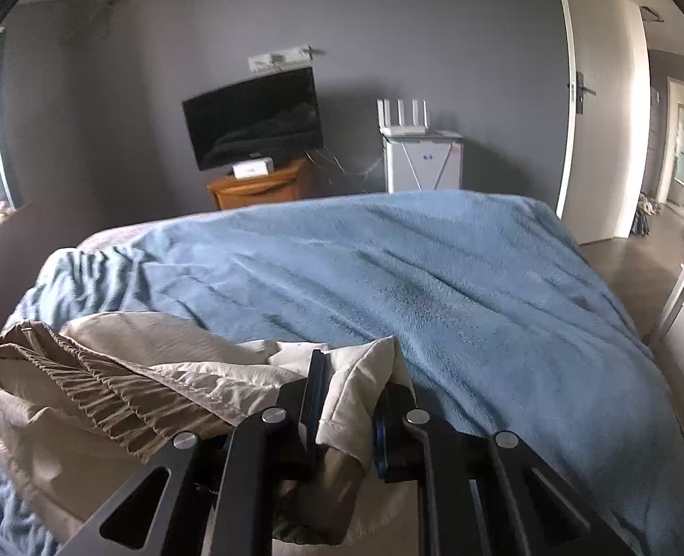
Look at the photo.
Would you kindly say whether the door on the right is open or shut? Open
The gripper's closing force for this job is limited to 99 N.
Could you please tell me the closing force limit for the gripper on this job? The gripper's closing force is limited to 99 N.
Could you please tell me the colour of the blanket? Blue
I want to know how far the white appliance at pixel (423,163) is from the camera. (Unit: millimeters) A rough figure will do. 1306 mm
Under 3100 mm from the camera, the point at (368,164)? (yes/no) yes
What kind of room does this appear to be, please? A bedroom
